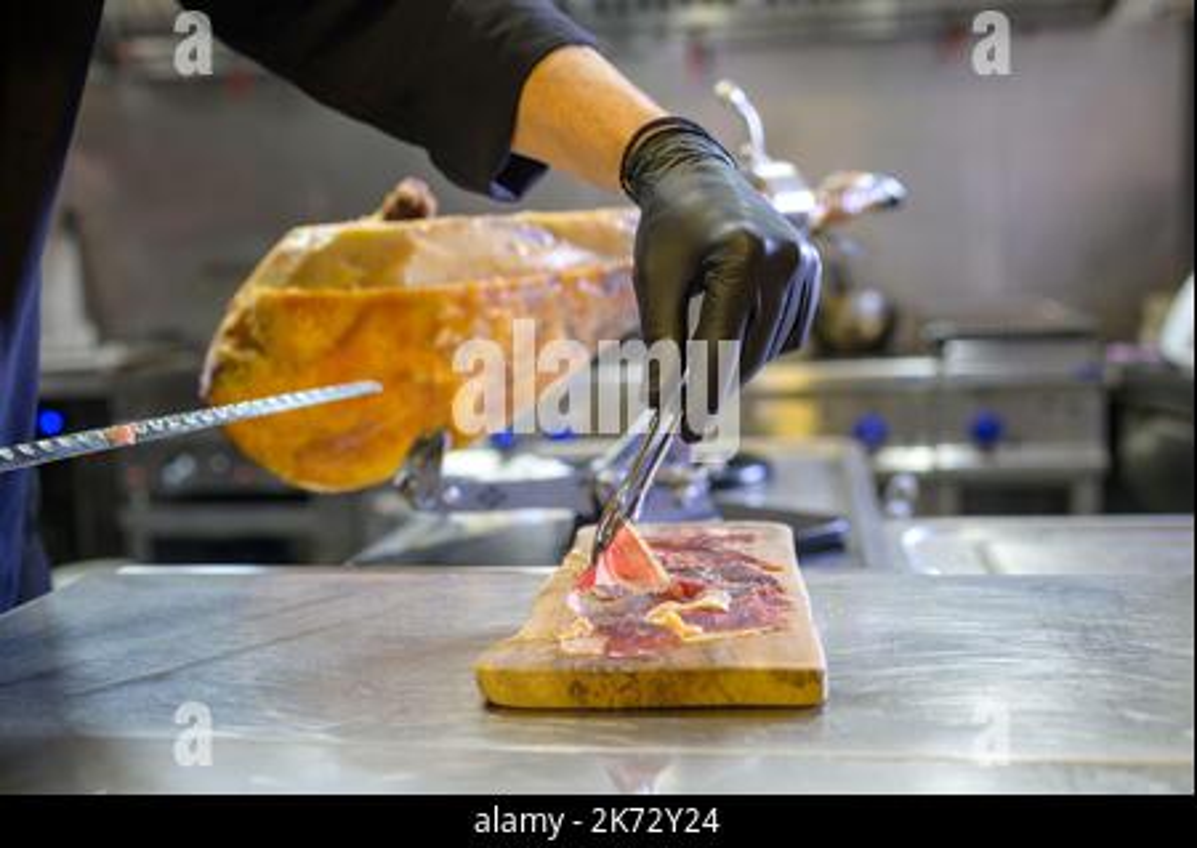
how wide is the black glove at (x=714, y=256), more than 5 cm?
Yes
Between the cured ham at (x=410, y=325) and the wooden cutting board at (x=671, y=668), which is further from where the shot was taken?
The cured ham
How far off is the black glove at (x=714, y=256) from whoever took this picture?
104.9 cm
